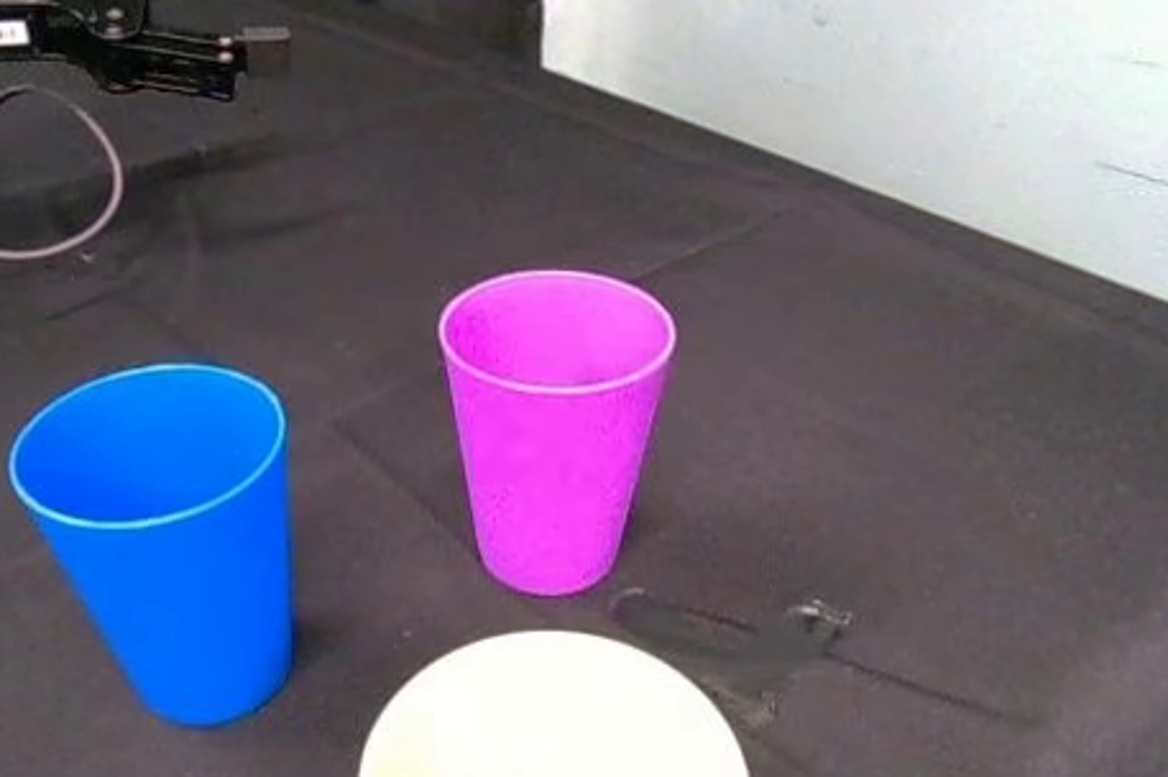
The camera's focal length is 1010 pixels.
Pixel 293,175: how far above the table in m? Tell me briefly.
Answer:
Relative to the table, the height of pixel 293,175 is 0.000 metres.
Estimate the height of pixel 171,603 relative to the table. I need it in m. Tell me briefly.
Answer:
Pixel 171,603 is 0.055 metres above the table.
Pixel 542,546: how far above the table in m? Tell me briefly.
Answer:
Pixel 542,546 is 0.023 metres above the table.
